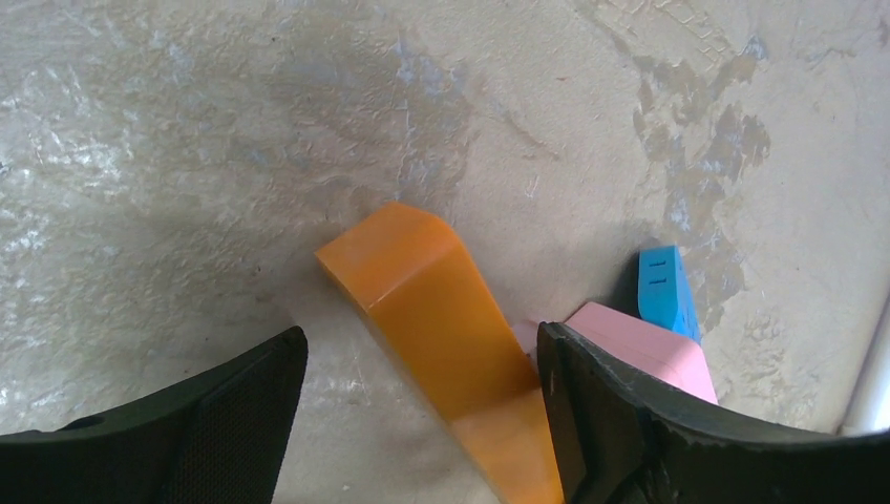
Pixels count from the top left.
[request] Which side of the fingers is the orange block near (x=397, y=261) on, and how far over? I need it in millimetres. Write numbers in words.
[reply] Left by six millimetres
